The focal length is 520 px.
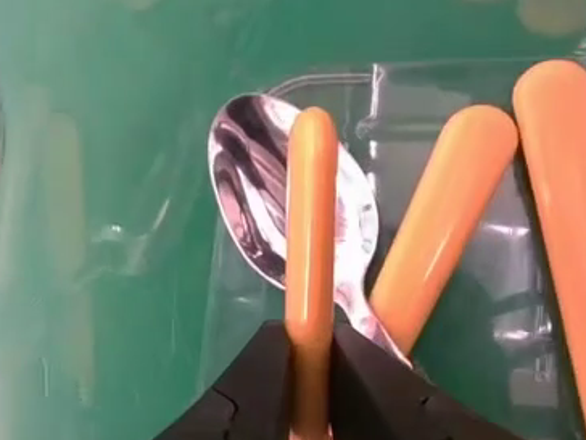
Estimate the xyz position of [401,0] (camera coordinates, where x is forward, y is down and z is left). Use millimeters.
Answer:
(165, -66, -33)

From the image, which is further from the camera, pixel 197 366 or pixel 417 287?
pixel 197 366

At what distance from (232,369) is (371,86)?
0.109 m

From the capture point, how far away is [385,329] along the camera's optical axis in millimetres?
134

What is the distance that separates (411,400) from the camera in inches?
2.80

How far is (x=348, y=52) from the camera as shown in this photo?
0.166m

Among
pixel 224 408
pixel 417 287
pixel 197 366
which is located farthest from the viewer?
pixel 197 366

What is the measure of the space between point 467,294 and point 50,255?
0.455 feet

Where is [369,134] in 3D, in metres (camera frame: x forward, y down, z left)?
(0.159, -0.025, -0.022)

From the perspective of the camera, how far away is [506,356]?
0.457 feet

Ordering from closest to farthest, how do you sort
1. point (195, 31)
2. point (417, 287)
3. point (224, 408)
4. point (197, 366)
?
point (224, 408) < point (417, 287) < point (197, 366) < point (195, 31)

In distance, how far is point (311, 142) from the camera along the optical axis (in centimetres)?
9.7

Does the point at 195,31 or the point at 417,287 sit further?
the point at 195,31

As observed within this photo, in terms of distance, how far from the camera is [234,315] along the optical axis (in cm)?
15.9

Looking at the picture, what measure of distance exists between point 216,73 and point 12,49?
8.9 centimetres

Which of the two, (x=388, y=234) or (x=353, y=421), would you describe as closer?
(x=353, y=421)

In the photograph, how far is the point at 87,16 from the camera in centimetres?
19.4

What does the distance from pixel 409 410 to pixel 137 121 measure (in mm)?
145

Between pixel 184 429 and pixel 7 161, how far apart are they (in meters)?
0.169

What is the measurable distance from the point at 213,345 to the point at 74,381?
0.171 ft

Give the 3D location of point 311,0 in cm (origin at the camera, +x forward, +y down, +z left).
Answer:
(17.2, -7.0, -0.6)

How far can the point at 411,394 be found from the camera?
7.3 centimetres

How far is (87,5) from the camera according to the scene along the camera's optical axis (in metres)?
0.194
